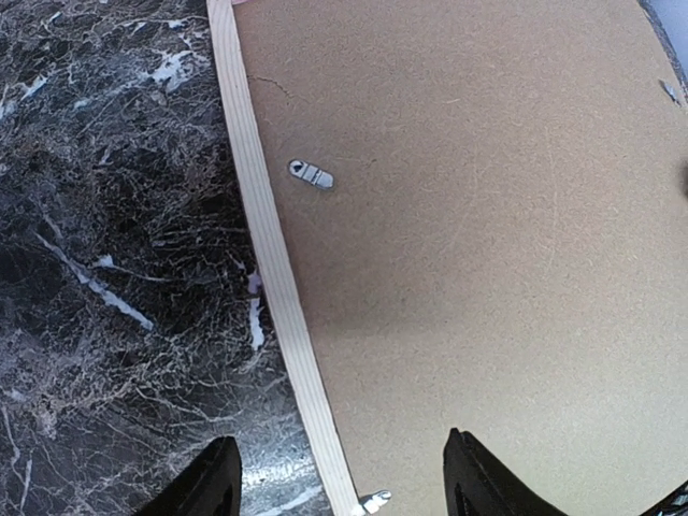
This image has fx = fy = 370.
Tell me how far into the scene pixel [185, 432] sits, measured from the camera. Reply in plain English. 16.6 centimeters or so.
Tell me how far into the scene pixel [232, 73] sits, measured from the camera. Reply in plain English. 18.3 centimeters or so.
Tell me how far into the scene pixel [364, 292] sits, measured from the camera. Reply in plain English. 18.6 centimeters or so.
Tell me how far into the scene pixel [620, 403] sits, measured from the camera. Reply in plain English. 19.2 centimeters or so.
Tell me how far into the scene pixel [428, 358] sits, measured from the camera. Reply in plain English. 18.7 centimeters or so.
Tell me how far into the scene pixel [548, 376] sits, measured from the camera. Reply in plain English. 18.9 centimeters or so.
